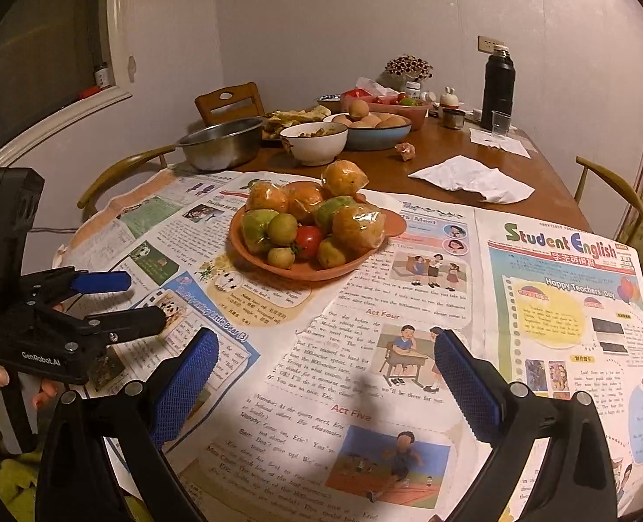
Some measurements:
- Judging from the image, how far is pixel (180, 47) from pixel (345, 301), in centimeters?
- Approximately 144.7 centimeters.
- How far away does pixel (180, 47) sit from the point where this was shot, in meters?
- Looks like 0.867 meters.
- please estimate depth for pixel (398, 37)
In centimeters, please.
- 82.9 centimeters.
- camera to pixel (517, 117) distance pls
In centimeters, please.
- It's about 83.3 centimeters away.
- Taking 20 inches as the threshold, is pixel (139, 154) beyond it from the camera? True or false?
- True.
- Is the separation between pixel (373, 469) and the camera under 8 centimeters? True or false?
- False.
